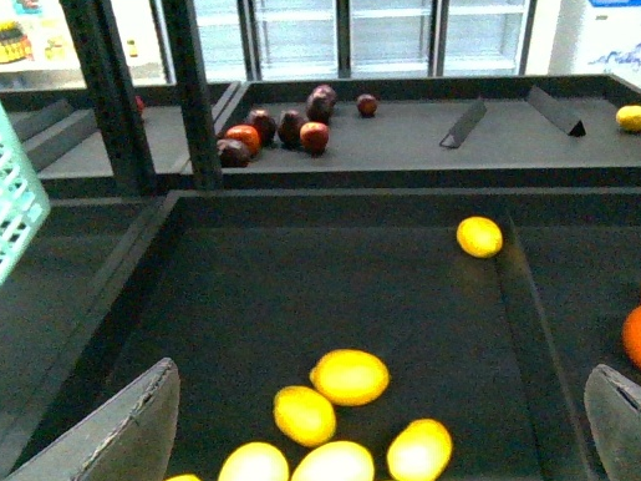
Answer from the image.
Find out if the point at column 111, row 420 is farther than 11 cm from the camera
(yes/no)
No.

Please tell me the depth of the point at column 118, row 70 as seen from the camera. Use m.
0.90 m.

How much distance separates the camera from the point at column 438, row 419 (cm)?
58 cm.

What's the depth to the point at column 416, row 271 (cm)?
84 cm.

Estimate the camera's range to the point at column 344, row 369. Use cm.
59 cm.

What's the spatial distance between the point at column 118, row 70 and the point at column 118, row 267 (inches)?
14 in.

